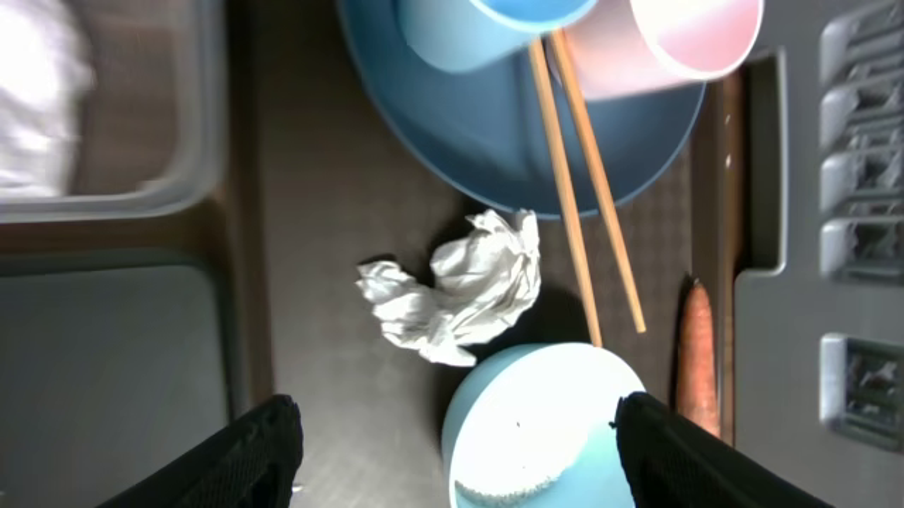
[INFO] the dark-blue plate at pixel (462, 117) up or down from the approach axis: up
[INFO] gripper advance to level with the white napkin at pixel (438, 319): 0.102 meters
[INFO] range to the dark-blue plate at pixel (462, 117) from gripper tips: 0.187 meters
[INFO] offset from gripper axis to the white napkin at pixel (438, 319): 0.007 meters to the left / 0.045 meters down
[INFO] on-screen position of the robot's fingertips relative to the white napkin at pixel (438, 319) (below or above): below
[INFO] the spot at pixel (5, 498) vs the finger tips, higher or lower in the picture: lower
